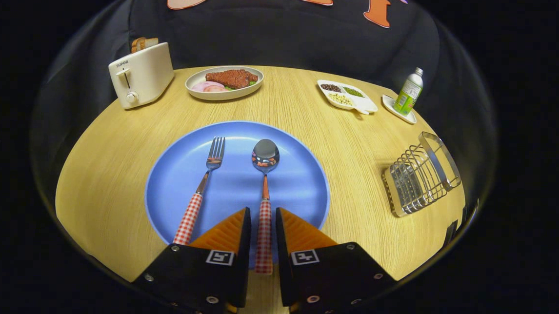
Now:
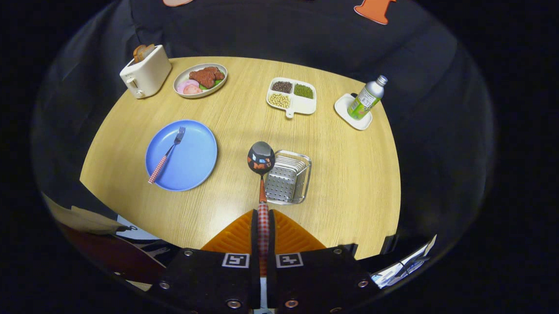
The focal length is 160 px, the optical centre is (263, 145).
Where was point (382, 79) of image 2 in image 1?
[419, 69]
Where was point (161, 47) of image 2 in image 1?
[166, 44]
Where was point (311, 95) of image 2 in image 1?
[362, 95]
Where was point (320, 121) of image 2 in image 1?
[384, 118]
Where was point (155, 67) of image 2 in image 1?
[158, 65]
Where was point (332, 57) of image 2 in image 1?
[349, 65]
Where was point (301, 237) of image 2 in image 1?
on the gripper
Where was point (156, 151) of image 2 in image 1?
[170, 185]
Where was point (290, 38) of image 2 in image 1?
[309, 46]
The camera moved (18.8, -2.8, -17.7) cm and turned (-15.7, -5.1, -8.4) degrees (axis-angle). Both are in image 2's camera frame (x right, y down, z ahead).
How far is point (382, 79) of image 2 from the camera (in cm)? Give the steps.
Match in image 1: (419, 69)
Lens distortion: too large to triangulate
Depth ~ 29.8 cm
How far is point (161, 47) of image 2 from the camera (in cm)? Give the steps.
Match in image 1: (166, 44)
Lens distortion: too large to triangulate
Depth ~ 39.9 cm
